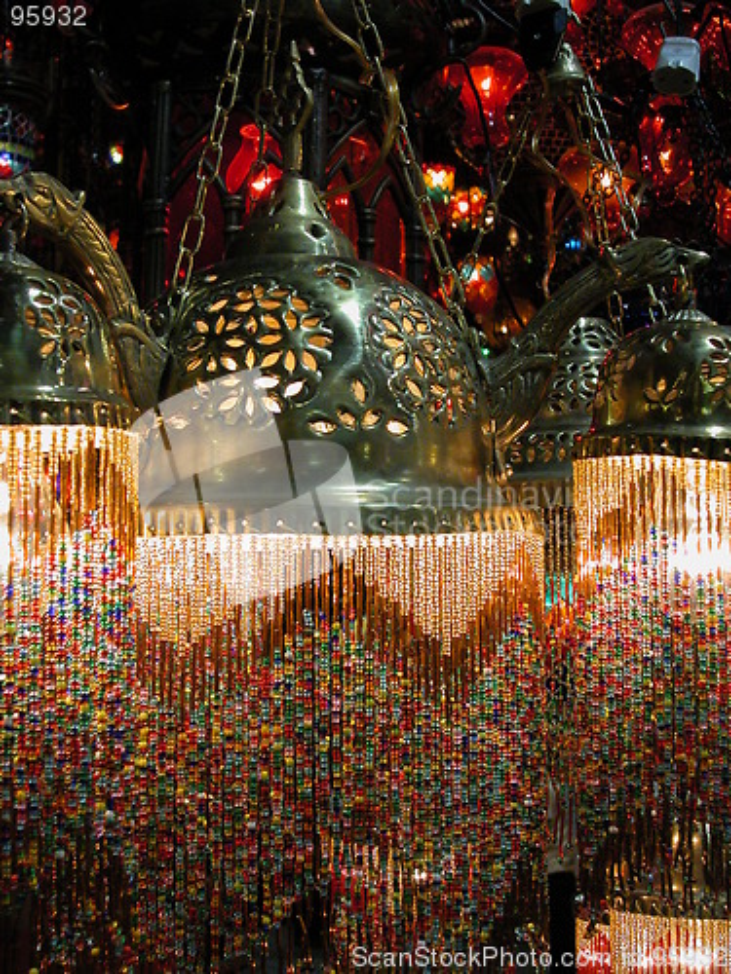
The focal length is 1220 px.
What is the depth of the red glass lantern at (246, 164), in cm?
282.8
